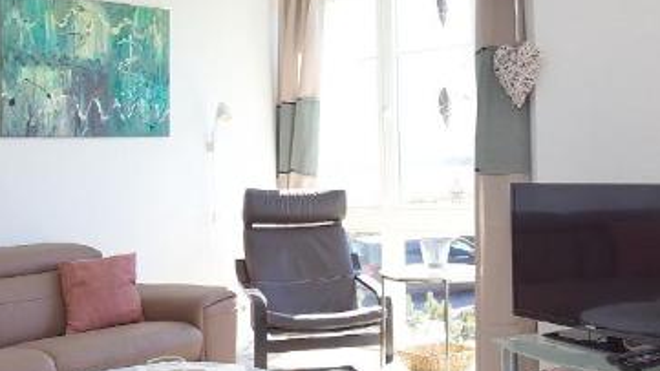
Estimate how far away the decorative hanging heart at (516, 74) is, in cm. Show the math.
Edges: (519, 43), (519, 108)
True size ≈ 26.4 cm
Apparent size = 108 - 43 = 65 px
Focal length ≈ 870 px
Depth = focal length * true size / apparent size = 870 * 26.4 / 65 = 353.4 cm
